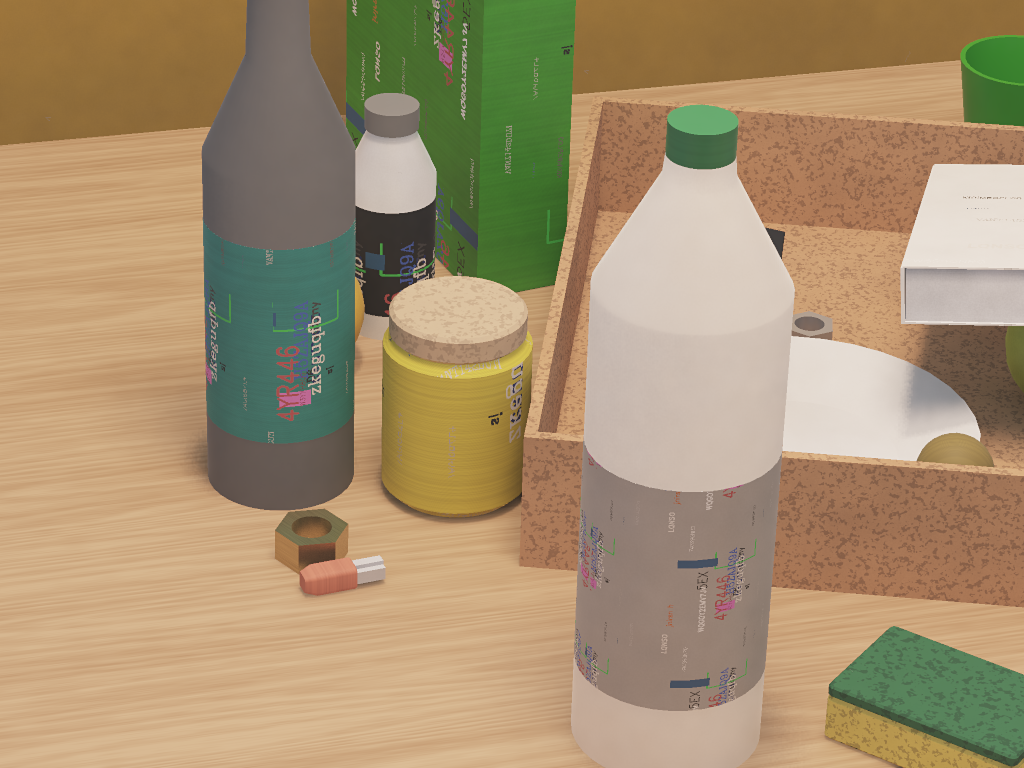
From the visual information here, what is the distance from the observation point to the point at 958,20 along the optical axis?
231.5cm

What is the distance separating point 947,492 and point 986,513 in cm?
2.2

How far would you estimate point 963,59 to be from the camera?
2.048 meters

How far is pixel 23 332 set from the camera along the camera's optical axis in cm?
188.0

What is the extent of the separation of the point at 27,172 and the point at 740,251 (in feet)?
2.454

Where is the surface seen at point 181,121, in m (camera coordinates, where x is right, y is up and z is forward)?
(-0.215, 0.171, 2.198)

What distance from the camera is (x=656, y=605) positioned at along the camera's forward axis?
1.485m

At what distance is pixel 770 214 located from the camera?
201.3cm

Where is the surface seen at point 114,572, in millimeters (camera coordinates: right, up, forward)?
(-197, -93, 1670)

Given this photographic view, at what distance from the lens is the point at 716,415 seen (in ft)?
4.715

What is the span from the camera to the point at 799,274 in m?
1.960

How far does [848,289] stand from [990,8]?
1.459ft

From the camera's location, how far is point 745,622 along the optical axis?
1502 millimetres

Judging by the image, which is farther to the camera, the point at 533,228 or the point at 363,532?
the point at 533,228

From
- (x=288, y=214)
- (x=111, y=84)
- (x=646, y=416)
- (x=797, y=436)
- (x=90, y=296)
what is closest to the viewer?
(x=646, y=416)

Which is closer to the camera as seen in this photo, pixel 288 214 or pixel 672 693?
pixel 672 693

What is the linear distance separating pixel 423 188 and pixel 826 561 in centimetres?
33.4
